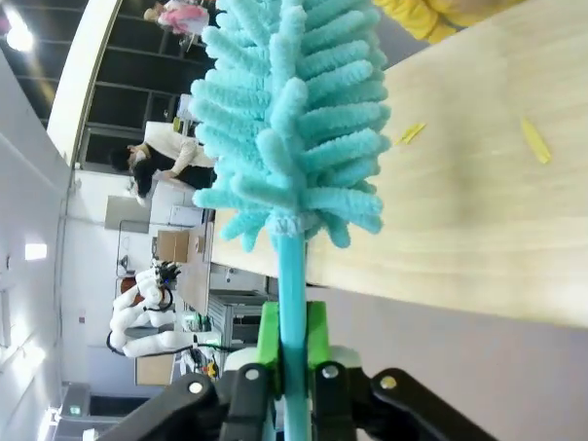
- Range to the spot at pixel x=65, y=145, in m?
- 4.600 metres
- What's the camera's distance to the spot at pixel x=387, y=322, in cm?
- 72.0 centimetres
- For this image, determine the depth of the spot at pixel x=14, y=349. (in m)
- 2.650 metres
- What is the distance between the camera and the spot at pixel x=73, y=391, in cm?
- 471.0 centimetres
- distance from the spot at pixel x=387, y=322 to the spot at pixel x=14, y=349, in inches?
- 150.9 inches
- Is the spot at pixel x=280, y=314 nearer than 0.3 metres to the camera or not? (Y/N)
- Y
